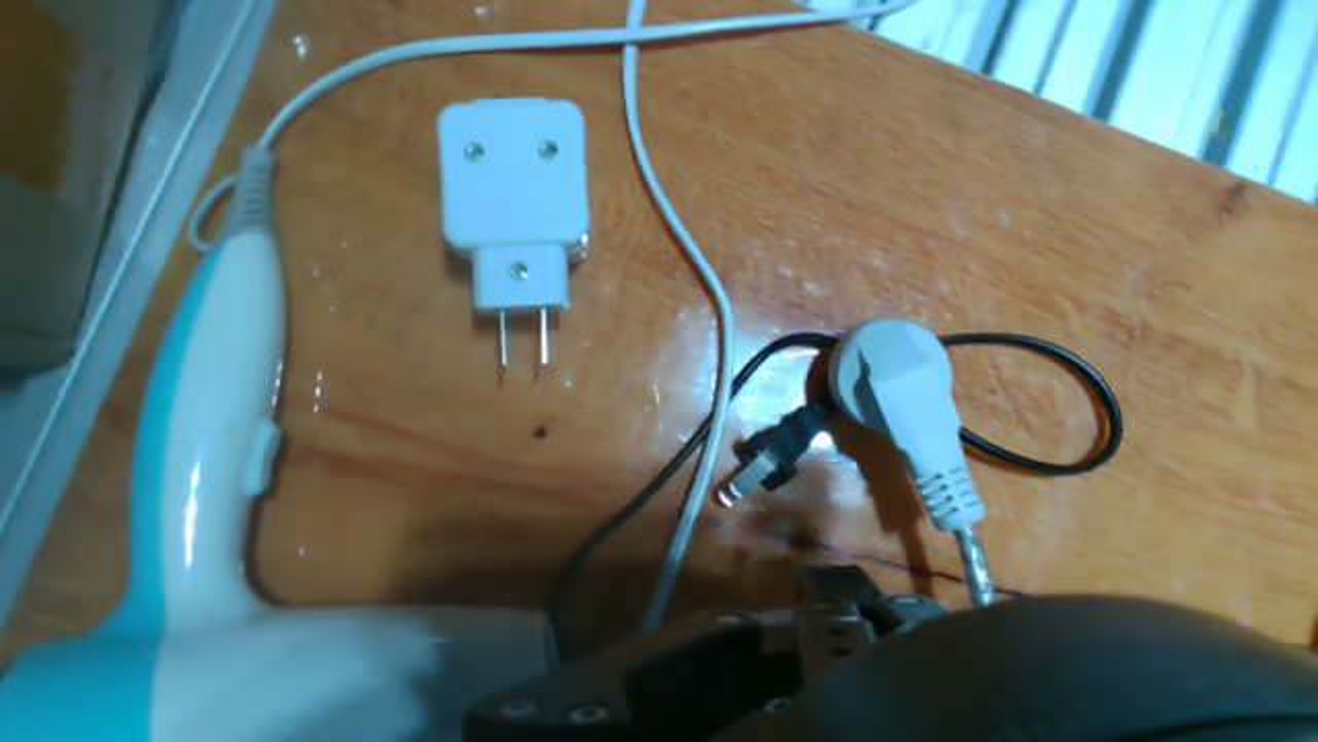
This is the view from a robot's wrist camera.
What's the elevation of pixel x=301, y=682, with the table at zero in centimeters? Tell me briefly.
Its height is 6.2 cm.

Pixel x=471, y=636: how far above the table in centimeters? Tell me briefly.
It's 4.9 cm up.

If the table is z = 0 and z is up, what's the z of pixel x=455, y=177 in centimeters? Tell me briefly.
Its height is 4.6 cm.

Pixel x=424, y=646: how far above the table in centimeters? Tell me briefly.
It's 5.3 cm up.

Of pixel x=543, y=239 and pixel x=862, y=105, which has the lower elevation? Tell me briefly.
It's pixel x=862, y=105.

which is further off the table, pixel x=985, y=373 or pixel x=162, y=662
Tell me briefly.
It's pixel x=162, y=662.

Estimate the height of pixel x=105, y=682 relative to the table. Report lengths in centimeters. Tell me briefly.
Its height is 6.5 cm.

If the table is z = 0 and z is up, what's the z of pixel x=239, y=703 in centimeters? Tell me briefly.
Its height is 6.6 cm.

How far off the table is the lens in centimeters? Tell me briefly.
The camera is at 31.7 cm.

